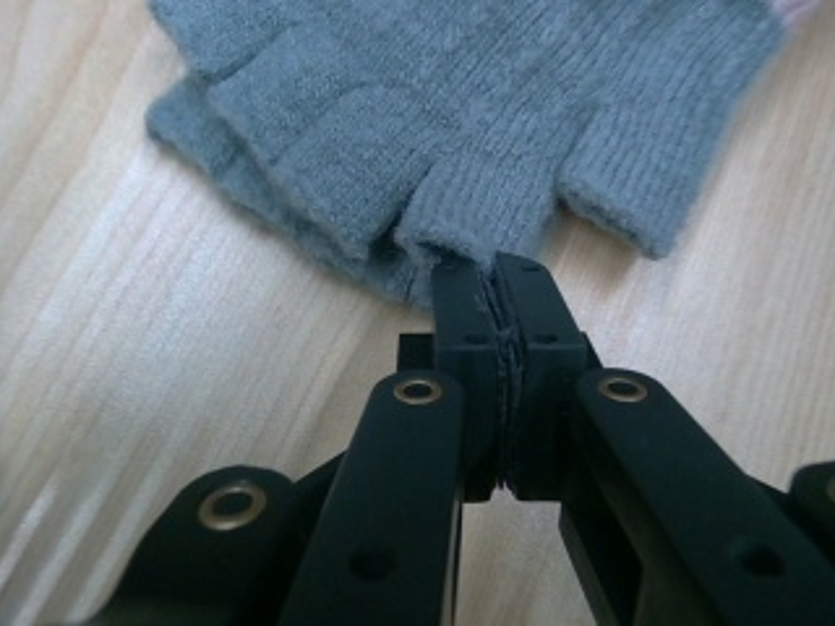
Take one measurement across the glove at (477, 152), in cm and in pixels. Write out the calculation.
Physical size ~ 11.9 cm
Edges: (178, 152), (716, 152)
Size in pixels = 716 - 178 = 538 px
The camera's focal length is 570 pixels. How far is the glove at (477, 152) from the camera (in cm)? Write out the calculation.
Distance from the camera = focal length * physical size / size in pixels = 570 * 11.9 / 538 = 12.6 cm
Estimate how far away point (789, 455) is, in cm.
12.2
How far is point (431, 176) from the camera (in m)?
0.108
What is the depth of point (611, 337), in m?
0.125
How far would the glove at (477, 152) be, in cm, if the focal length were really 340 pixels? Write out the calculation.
Distance from the camera = focal length * physical size / size in pixels = 340 * 11.9 / 538 = 7.5 cm
